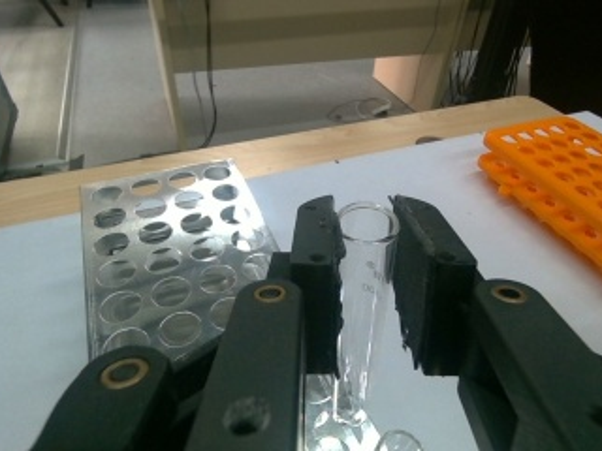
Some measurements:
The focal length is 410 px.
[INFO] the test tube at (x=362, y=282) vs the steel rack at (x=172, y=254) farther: the steel rack
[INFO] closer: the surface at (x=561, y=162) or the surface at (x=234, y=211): the surface at (x=234, y=211)
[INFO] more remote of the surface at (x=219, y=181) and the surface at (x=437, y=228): the surface at (x=219, y=181)
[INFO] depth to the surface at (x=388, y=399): 0.243m
